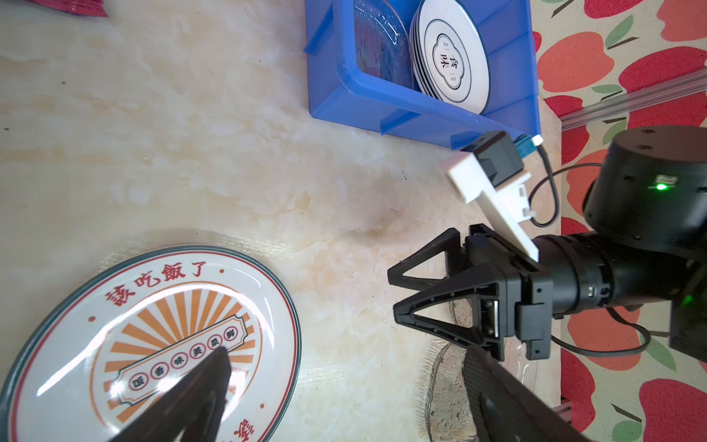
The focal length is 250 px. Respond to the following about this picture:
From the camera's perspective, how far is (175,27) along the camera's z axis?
8.29 inches

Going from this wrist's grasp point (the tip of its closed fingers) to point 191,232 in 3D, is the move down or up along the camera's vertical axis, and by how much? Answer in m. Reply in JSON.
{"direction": "up", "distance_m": 0.038}

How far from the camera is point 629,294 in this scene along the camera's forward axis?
175mm

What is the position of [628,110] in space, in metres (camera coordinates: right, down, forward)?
(0.745, -0.262, 0.654)

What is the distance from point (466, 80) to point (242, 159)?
14.27 inches

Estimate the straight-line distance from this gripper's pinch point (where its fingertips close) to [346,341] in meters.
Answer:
0.206

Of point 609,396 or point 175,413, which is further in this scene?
point 609,396

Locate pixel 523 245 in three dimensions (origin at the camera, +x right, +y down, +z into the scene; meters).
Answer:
(0.128, 0.020, 0.181)

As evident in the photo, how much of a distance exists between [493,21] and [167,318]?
1.964 ft

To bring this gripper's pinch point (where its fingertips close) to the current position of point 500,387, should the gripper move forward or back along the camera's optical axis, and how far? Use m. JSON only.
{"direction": "back", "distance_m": 0.021}

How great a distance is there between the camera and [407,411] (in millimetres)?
326

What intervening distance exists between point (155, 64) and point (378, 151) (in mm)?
238

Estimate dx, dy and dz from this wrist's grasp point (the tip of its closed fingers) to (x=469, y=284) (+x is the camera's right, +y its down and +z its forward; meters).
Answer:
(0.084, -0.007, 0.077)

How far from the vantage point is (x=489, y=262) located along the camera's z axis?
18.1cm

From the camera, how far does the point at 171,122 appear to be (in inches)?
8.08

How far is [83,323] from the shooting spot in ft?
0.549

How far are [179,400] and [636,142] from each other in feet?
0.865

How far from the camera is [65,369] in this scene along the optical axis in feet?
0.538

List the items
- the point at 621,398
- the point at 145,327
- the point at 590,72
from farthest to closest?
the point at 590,72, the point at 621,398, the point at 145,327

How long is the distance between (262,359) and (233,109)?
0.729 feet

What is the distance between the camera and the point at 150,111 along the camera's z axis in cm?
19.8

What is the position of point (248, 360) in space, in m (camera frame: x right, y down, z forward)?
(-0.091, 0.123, 0.226)

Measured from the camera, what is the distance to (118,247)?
0.183 m

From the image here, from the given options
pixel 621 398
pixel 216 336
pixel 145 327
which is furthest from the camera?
pixel 621 398

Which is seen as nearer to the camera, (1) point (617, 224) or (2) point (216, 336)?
(1) point (617, 224)

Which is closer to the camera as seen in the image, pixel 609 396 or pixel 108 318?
pixel 108 318

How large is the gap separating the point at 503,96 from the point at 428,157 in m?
0.176
